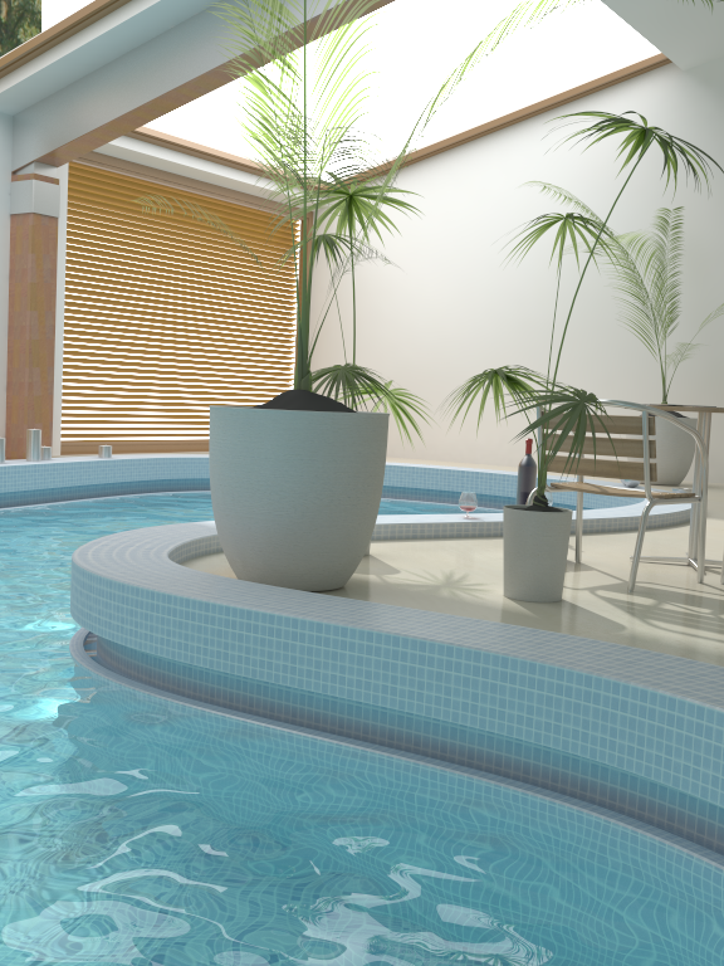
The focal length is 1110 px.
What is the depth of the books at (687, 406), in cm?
502.3
